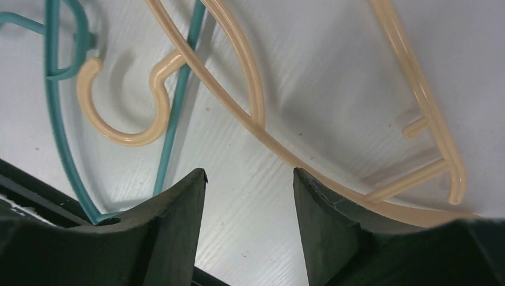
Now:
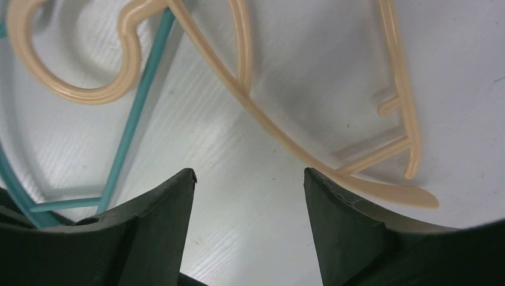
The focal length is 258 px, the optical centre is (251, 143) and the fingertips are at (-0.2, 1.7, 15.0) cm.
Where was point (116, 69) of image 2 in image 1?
[152, 118]
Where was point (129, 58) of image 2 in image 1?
[160, 108]
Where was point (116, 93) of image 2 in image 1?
[153, 136]
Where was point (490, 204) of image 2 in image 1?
out of view
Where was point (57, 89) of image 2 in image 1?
[111, 136]
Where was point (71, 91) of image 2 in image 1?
[120, 137]
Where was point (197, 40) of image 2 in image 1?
[211, 86]
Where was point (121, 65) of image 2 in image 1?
[154, 114]
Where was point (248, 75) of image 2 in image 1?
[261, 113]
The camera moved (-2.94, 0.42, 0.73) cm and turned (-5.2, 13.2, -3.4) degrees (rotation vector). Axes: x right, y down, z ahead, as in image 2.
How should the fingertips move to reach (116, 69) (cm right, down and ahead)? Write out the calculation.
Match in image 1: (152, 118)
Lens distortion: small
Without the rotation = (152, 118) rotated by (5.2, -13.2, 3.4) degrees = (76, 81)
Disparity in x = 76 − 116 = -40 px
Pixels from centre = 76 − 251 = -175 px
Depth = (focal length × move right − pixels from centre × move ahead) / disparity = (258 × (-2.94) − (-175) × 0.73) / (-40) = (-758.52 − (-127.75)) / (-40) = -630.77 / (-40) = 15.8 cm
Right of the camera = (x − centre x) × depth / focal length = (116 − 251) × 15.8 / 258 = -8.3 cm
Down from the camera = (y − centre y) × depth / focal length = (69 − 143) × 15.8 / 258 = -4.5 cm
Offset = (right, down, depth) − fingertips = (-8.3, -4.5, 15.8) − (-0.2, 1.7, 15.0) = (-8.1, -6.2, 0.8) cm
Between the fingers? no
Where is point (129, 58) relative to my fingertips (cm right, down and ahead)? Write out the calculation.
Match in image 1: (160, 108)
Lens distortion: small
Without the rotation = (160, 108) rotated by (5.2, -13.2, 3.4) degrees = (87, 70)
Disparity in x = 87 − 129 = -42 px
Pixels from centre = 87 − 251 = -164 px
Depth = (focal length × move right − pixels from centre × move ahead) / disparity = (258 × (-2.94) − (-164) × 0.73) / (-42) = (-758.52 − (-119.72)) / (-42) = -638.8 / (-42) = 15.2 cm
Right of the camera = (x − centre x) × depth / focal length = (129 − 251) × 15.2 / 258 = -7.2 cm
Down from the camera = (y − centre y) × depth / focal length = (58 − 143) × 15.2 / 258 = -5.0 cm
Offset = (right, down, depth) − fingertips = (-7.2, -5.0, 15.2) − (-0.2, 1.7, 15.0) = (-7.0, -6.7, 0.2) cm
Between the fingers? no
